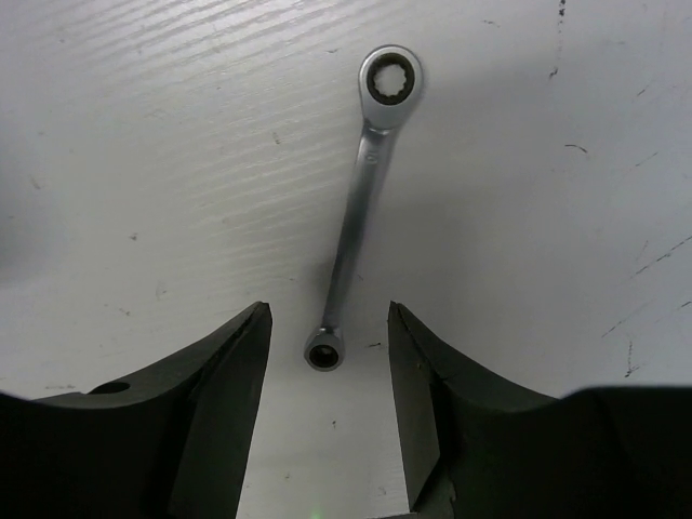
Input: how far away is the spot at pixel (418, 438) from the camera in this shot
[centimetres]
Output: About 9.1 centimetres from the camera.
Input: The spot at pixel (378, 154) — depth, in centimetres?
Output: I'd say 15.8 centimetres.
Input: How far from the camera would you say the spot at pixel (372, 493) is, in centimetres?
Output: 25.0 centimetres, roughly.
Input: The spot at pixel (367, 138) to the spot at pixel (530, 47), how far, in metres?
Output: Around 0.063 metres, point to point.
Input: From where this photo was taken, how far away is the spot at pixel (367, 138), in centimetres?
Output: It's roughly 15.6 centimetres from the lens.
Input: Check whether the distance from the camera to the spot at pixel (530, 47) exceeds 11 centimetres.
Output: Yes.
